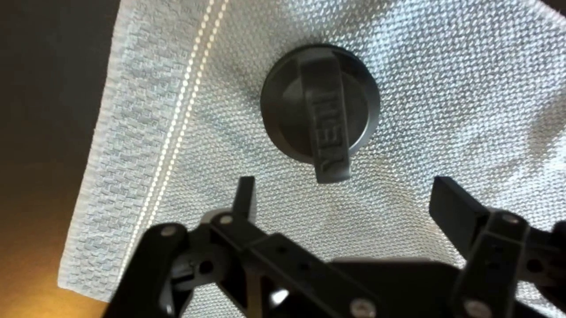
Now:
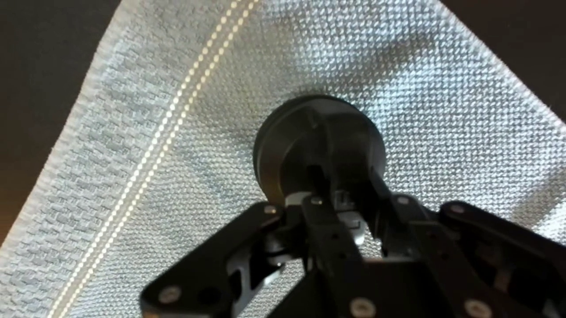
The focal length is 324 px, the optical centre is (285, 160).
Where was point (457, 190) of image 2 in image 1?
[469, 113]
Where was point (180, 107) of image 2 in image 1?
[194, 75]
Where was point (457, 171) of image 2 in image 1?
[466, 94]
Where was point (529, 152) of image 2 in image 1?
[542, 62]
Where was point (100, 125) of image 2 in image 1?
[129, 103]
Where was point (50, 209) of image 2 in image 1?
[103, 182]
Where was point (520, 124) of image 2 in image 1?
[528, 35]
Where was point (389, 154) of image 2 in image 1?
[395, 88]
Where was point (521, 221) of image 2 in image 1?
[540, 135]
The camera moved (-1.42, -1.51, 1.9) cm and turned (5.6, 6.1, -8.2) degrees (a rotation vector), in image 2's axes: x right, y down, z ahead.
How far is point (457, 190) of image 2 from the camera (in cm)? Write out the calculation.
Same point in image 1: (469, 113)
Lens distortion: small
Corrected for the turn = (469, 113) rotated by (-5.6, -6.1, 8.2) degrees = (427, 169)
Disparity in x = 427 - 457 = -30 px
Pixels from centre = 427 - 285 = 142 px
Depth = (focal length * move right - pixels from centre * move ahead) / disparity = (324 * (-1.42) - 142 * 1.9) / (-30) = (-460.08 - 269.8) / (-30) = -729.88 / (-30) = 24.3 cm
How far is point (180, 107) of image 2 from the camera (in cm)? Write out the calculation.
Same point in image 1: (194, 75)
Lens distortion: small
Corrected for the turn = (194, 75) rotated by (-5.6, -6.1, 8.2) degrees = (169, 91)
Disparity in y = 91 - 107 = -16 px
Pixels from centre = 91 - 160 = -69 px
Depth = (focal length * move down - pixels from centre * move ahead) / disparity = (324 * (-1.51) - (-69) * 1.9) / (-16) = (-489.24 - (-131.1)) / (-16) = -358.14 / (-16) = 22.4 cm
